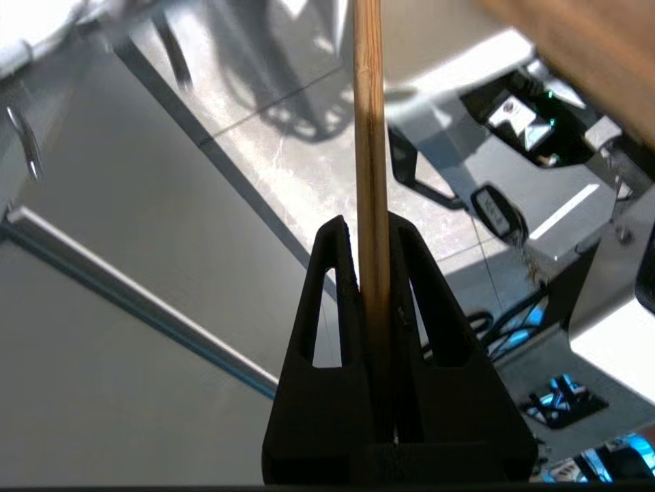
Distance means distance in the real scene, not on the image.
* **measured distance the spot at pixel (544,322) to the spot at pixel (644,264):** 7.3cm
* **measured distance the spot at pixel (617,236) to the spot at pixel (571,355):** 8.7cm
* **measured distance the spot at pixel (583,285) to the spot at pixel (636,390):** 9.0cm
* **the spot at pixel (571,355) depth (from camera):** 30.8cm
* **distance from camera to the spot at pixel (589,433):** 35.8cm
